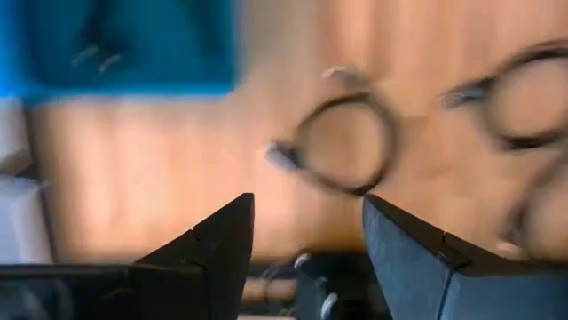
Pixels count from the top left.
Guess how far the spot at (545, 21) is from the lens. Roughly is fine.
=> 12 inches, roughly.
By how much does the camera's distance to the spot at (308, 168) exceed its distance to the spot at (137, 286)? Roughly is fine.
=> 12 inches, approximately.
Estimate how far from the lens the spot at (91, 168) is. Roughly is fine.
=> The spot at (91, 168) sits about 14 inches away.
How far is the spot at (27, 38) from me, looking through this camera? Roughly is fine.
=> That's 12 inches.
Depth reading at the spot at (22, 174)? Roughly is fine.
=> I'd say 13 inches.
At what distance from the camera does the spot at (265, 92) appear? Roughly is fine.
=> Estimated at 13 inches.
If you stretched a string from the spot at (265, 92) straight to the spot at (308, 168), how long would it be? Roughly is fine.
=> My estimate is 4 inches.
